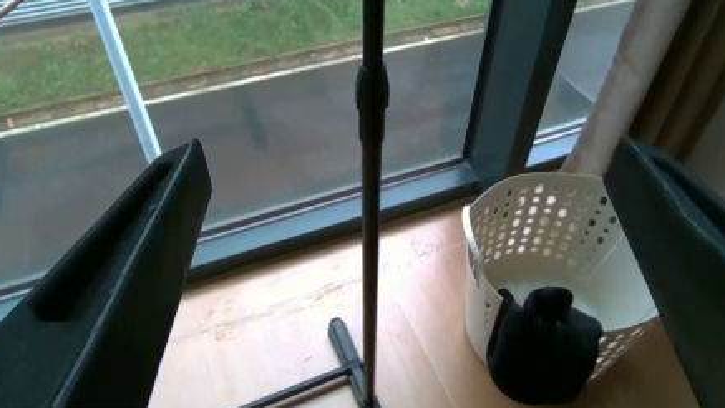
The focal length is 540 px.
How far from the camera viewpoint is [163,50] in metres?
1.015

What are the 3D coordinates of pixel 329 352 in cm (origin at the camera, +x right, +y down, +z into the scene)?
(-7.1, 32.3, 120.1)

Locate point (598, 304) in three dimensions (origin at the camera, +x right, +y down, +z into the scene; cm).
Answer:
(52.0, 22.1, 119.0)

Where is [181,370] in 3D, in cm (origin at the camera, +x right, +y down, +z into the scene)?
(-38.4, 35.5, 117.6)

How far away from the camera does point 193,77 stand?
1.090 m

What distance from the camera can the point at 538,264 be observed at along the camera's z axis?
1324 millimetres

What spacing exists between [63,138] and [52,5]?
296 mm

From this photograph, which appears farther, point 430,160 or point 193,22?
point 430,160

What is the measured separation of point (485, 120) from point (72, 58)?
0.915m

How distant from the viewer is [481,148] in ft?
4.626

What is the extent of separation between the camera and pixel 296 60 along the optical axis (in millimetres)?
1155

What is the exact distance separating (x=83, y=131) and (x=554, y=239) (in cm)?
105.7

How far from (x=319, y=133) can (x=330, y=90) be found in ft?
0.436

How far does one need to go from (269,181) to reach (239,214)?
0.405 feet

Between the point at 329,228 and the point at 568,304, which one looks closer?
the point at 568,304

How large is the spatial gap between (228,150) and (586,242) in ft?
2.799

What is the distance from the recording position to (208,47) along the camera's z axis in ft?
3.434

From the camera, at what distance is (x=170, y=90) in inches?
43.11

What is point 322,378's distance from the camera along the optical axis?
1141 mm

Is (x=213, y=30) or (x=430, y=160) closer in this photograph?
(x=213, y=30)

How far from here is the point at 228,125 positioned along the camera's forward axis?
1228 millimetres
